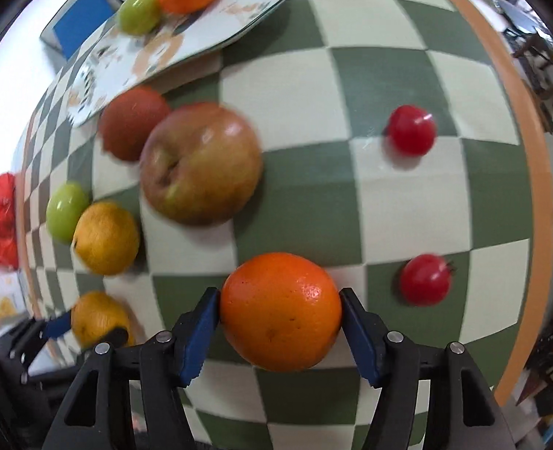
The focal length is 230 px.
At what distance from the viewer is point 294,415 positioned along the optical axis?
0.477 feet

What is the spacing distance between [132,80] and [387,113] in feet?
0.745

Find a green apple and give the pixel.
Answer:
(139, 13)

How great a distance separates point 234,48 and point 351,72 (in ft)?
0.316

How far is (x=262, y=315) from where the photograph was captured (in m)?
0.084

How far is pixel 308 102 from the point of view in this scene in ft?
0.436

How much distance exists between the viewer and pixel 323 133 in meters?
0.133

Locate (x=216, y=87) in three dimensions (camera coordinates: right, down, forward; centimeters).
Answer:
(-4.6, -10.6, 14.6)

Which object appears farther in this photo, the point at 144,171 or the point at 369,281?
the point at 369,281

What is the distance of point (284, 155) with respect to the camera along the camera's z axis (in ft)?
0.455

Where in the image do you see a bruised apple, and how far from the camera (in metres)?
(201, 164), 0.090 metres

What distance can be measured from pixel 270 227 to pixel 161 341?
0.095 meters

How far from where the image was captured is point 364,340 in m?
0.070

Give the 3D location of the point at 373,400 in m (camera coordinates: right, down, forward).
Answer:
(0.081, 0.145, 0.132)

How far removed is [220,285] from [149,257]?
6.8 centimetres

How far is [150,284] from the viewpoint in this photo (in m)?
0.167

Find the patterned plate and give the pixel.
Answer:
[206,35]

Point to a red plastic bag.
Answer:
(0, 219)

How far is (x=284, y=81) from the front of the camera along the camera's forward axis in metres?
0.135

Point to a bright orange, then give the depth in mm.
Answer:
[280,314], 82 mm

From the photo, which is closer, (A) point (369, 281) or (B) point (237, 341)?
(B) point (237, 341)
